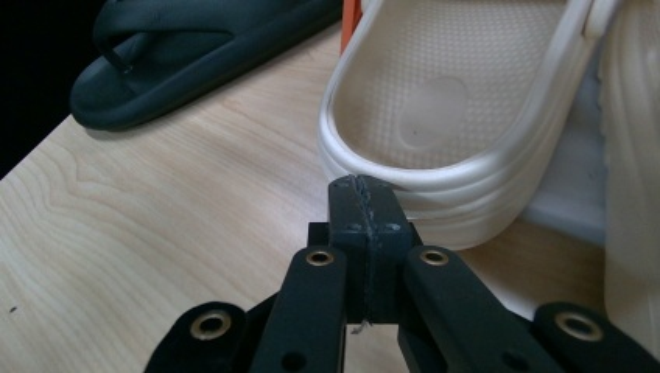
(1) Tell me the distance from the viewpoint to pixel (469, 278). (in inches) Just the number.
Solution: 2.6
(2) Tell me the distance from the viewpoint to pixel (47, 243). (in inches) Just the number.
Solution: 9.1
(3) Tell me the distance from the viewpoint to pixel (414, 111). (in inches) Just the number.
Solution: 5.2
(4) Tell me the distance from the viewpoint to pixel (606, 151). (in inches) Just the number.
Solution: 5.0
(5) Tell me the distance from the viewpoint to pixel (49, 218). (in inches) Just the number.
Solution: 9.6
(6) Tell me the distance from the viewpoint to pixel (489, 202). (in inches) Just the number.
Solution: 3.9
